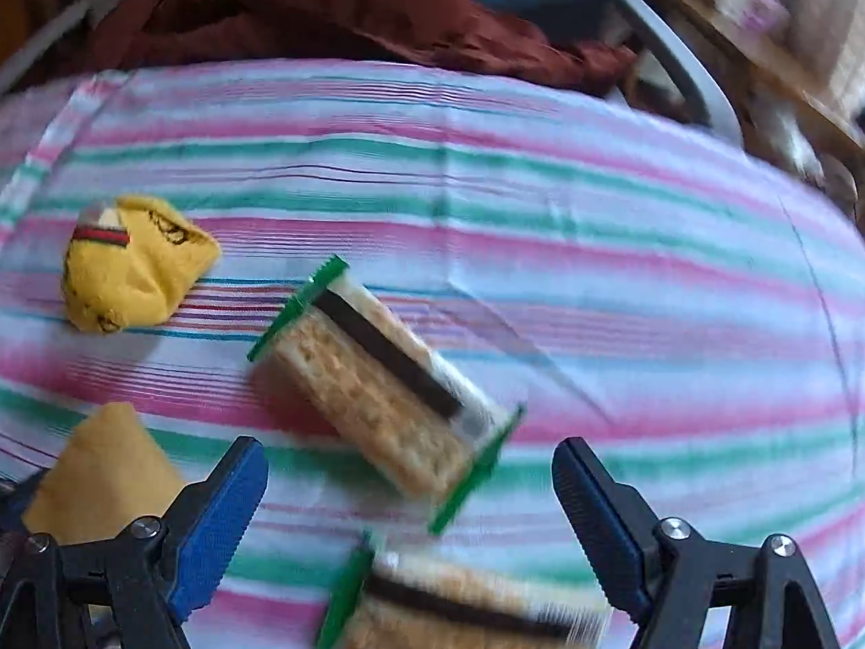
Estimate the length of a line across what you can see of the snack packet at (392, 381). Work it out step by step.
Real span ~ 4.8 cm
Edges: (345, 439), (424, 344)
Apparent span = sqrt((424 - 345)**2 + (439 - 344)**2) = 124 px
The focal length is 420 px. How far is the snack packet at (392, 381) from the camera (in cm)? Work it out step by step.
Distance from the camera = focal length * real span / apparent span = 420 * 4.8 / 124 = 16.3 cm
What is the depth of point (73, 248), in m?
0.140
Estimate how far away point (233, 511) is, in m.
0.089
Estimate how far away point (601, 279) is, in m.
0.213
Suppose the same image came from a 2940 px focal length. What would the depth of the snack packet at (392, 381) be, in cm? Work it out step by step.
Distance from the camera = focal length * real span / apparent span = 2940 * 4.8 / 124 = 113.8 cm
